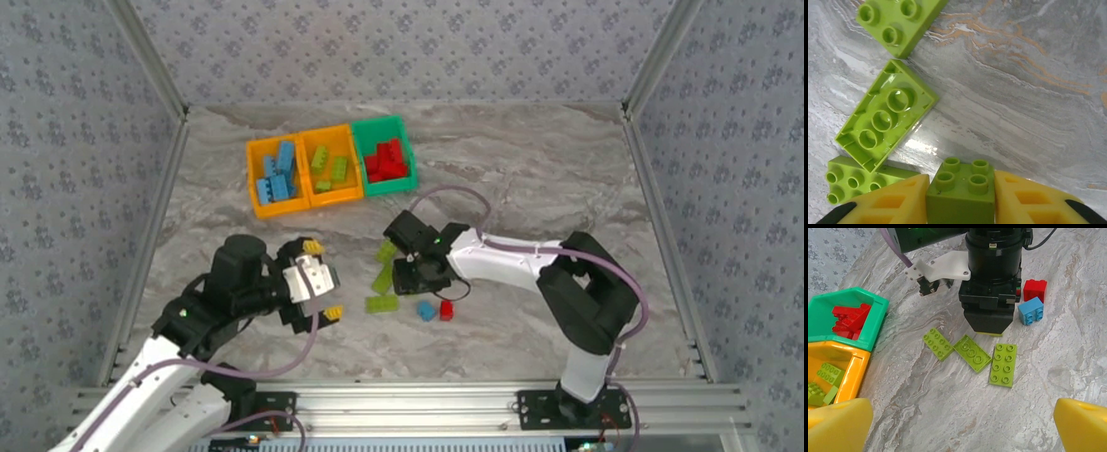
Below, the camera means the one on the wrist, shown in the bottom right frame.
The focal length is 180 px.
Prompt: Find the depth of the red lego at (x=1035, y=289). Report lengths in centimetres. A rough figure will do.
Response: 28 centimetres

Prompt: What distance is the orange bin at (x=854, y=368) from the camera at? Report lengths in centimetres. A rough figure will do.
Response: 33 centimetres

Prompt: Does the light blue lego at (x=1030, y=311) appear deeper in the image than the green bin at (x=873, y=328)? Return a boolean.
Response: False

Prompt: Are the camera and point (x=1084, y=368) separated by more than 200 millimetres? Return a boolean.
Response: True

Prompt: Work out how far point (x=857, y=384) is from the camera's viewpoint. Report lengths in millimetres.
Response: 321 millimetres

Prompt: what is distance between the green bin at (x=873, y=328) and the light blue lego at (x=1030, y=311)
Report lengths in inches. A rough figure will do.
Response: 11 inches

